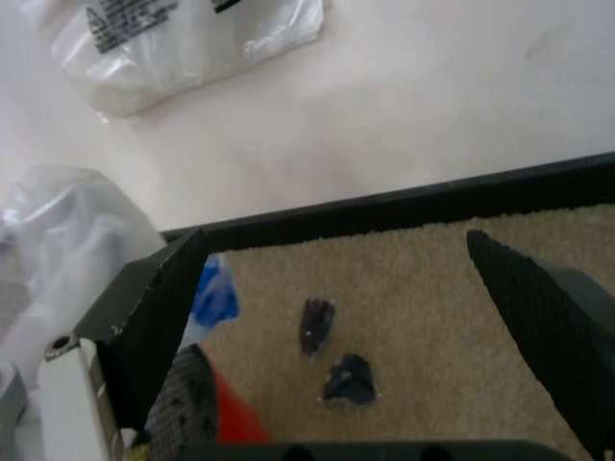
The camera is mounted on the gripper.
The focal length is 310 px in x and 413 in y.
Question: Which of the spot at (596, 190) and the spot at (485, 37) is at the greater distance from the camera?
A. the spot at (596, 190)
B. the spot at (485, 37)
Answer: A

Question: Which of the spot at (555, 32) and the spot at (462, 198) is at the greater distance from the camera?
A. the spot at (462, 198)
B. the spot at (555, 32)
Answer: A

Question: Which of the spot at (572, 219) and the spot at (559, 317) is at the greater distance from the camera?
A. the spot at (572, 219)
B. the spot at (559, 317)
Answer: A

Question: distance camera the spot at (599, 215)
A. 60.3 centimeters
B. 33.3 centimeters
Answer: B

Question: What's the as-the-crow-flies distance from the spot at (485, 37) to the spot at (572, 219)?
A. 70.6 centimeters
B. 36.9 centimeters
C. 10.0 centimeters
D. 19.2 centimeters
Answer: D

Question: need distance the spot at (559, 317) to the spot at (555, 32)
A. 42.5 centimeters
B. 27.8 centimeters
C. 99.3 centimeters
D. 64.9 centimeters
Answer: B

